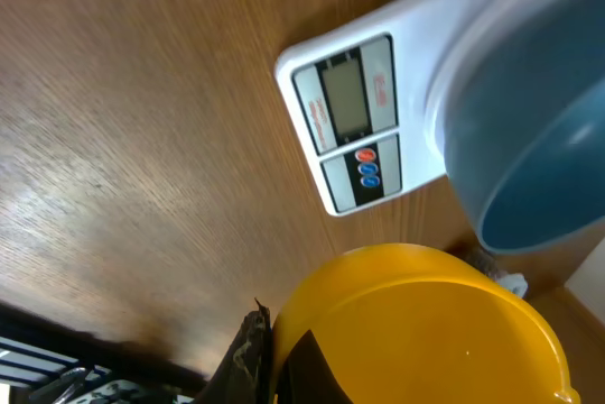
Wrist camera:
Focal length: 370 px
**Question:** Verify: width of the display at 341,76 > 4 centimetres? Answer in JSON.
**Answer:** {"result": false}

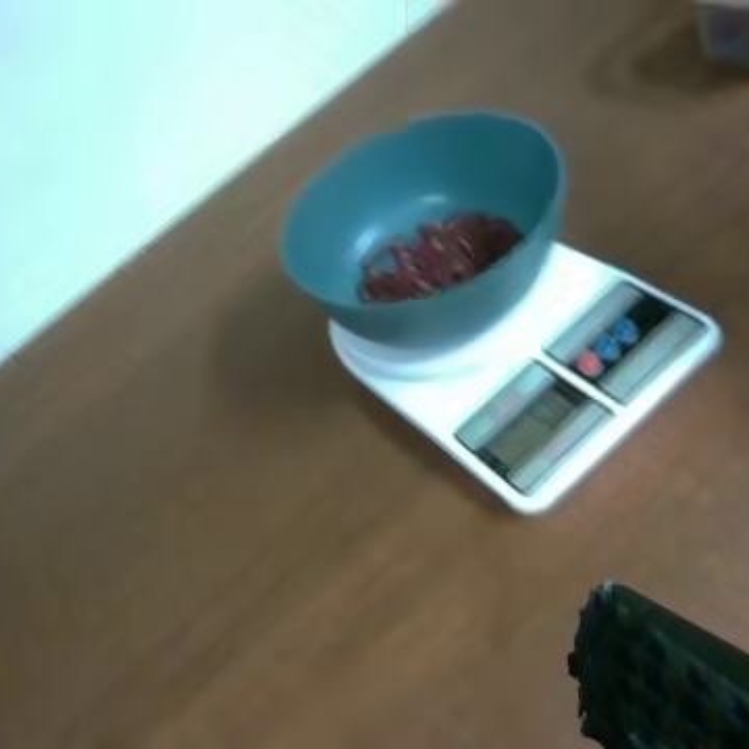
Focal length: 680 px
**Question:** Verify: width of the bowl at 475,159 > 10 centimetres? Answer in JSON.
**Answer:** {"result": true}

